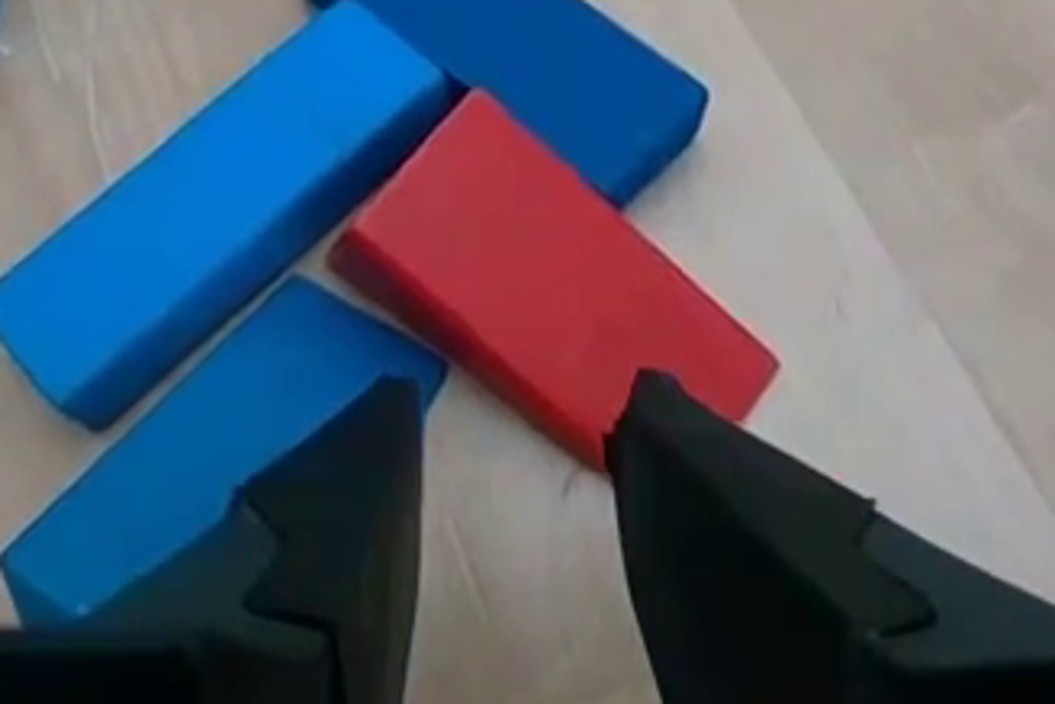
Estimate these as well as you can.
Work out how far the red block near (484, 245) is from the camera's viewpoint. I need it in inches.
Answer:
The red block near (484, 245) sits about 5.6 in away.
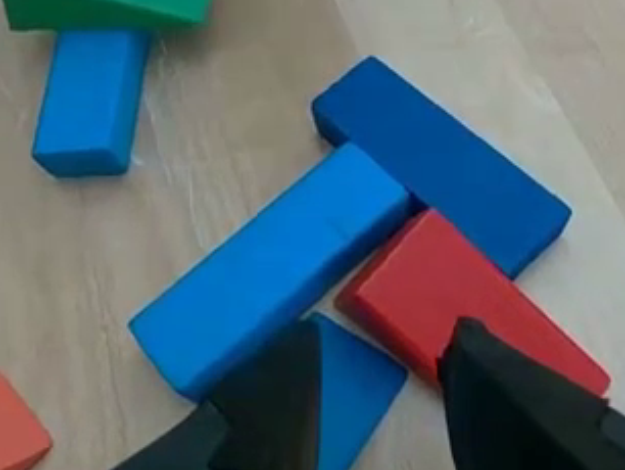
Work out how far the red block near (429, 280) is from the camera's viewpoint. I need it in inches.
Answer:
The red block near (429, 280) sits about 5.9 in away.
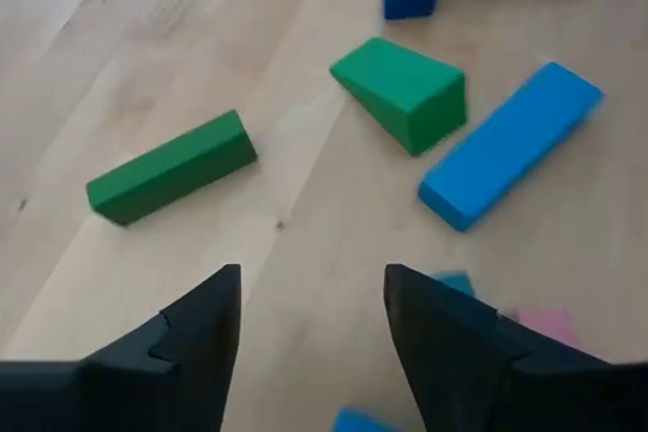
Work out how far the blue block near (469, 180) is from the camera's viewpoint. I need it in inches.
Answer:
The blue block near (469, 180) sits about 5.8 in away.
